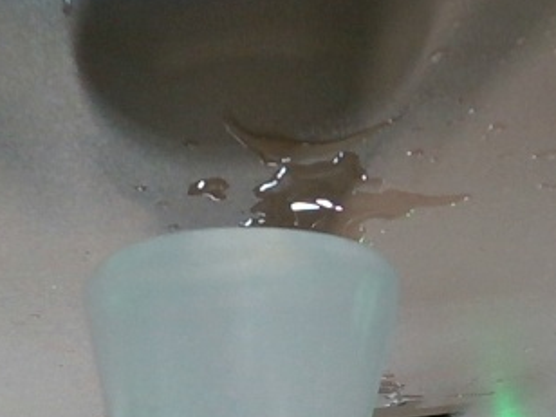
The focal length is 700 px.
From the camera, how far is pixel [56, 172]? In centimetres, please. Use a full sentence.
Looking through the camera, pixel [56, 172] is about 17.6 cm away.
What is the distance between the camera and pixel [201, 114]? In centimetres, please. Use a full sentence.
The photo places pixel [201, 114] at a depth of 16.2 cm.
Roughly how far is pixel [250, 392] from pixel [56, 172] in the actual scene? In centimetres, please. Use a full sentence.
The real-world distance between pixel [250, 392] and pixel [56, 172] is approximately 8.7 cm.
